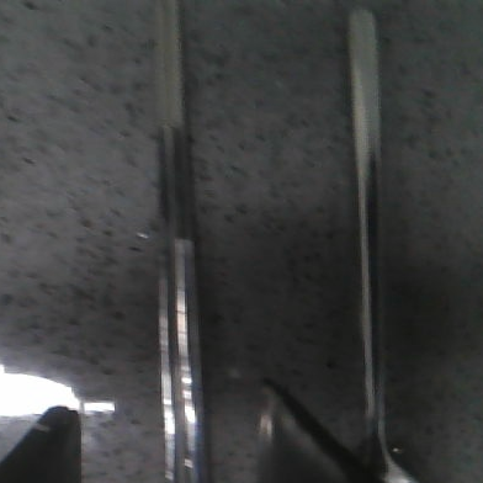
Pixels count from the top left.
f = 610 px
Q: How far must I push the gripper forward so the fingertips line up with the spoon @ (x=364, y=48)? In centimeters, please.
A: 10.0
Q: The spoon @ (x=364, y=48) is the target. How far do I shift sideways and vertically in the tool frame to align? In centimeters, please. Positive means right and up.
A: (5.7, 7.2)
